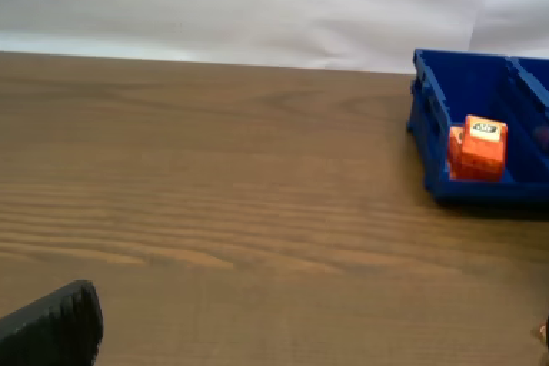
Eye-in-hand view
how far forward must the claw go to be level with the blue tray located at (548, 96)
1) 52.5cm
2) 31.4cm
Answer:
2
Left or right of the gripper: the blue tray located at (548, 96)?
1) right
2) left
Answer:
1
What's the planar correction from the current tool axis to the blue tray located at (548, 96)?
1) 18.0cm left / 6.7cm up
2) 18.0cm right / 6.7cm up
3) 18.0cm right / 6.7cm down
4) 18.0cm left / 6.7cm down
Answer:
3
